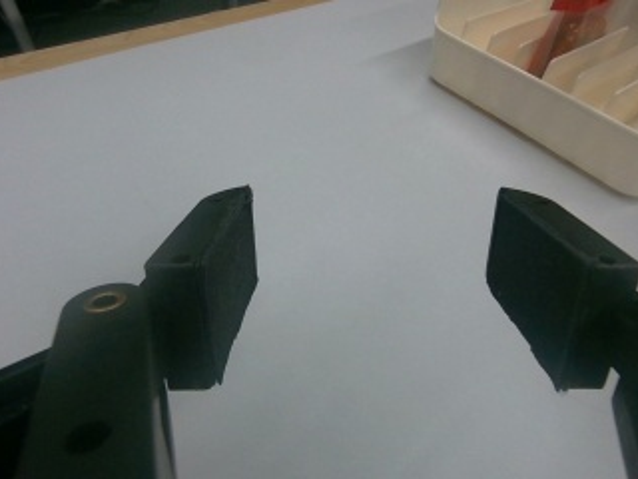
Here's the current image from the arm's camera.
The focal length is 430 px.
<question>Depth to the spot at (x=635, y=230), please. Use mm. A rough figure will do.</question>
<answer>282</answer>
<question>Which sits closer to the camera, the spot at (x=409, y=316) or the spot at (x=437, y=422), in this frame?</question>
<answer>spot at (x=437, y=422)</answer>
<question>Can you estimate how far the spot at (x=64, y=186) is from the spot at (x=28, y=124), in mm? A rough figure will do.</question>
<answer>76</answer>
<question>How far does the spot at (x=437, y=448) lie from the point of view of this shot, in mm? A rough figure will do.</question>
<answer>184</answer>
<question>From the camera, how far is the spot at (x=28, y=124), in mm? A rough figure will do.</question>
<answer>314</answer>
